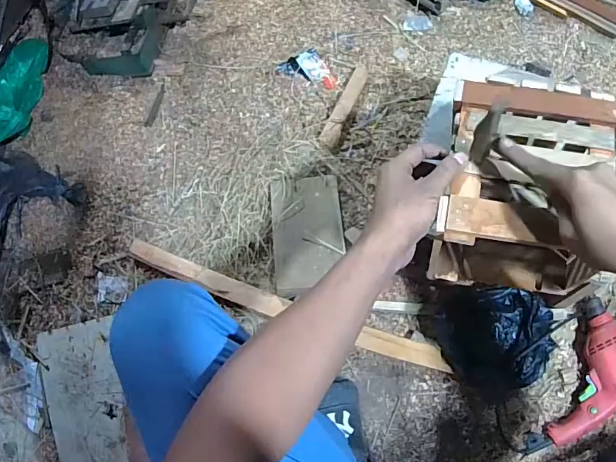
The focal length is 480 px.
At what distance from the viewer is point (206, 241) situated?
0.849 m

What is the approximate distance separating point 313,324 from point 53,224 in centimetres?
76.2

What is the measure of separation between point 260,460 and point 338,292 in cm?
16.1

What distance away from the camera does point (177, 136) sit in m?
0.972

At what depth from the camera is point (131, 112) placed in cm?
95.7

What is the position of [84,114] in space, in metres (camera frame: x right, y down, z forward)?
(-0.517, -0.240, 0.967)

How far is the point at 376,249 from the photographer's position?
0.433 m

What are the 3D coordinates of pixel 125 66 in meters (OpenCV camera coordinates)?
(-0.411, -0.335, 0.938)

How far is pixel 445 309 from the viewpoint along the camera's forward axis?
0.714 metres

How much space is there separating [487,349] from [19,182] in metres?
1.002

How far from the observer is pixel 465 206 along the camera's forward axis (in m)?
0.429

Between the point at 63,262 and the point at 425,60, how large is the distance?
2.911 feet

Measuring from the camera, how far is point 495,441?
65.3cm

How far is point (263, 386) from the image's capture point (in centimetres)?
34.4

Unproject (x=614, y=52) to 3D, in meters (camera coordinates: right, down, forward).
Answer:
(0.710, -0.418, 0.891)

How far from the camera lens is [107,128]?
95.1 cm

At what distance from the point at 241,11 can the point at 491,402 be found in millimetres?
1011
